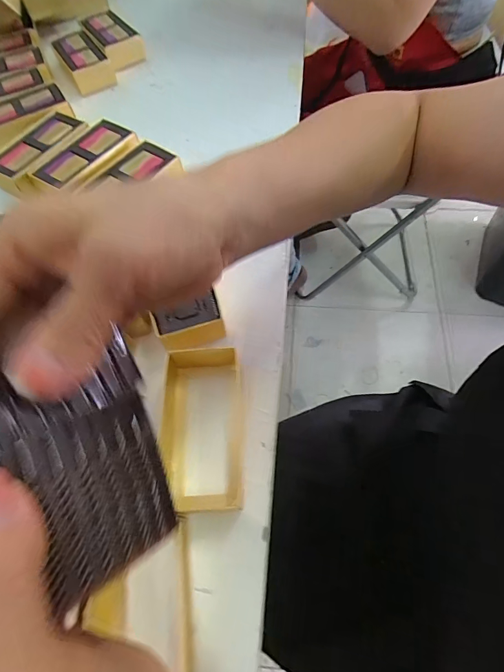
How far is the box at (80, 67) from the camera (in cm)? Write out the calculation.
Edge pixels: (68, 33), (102, 90)
Physical span ≈ 9.4 cm
Span in pixels = √((102 - 68)² + (90 - 33)²) = 66 px
Focal length ≈ 370 px
Depth = focal length × physical span / span in pixels = 370 × 9.4 / 66 = 52.7 cm
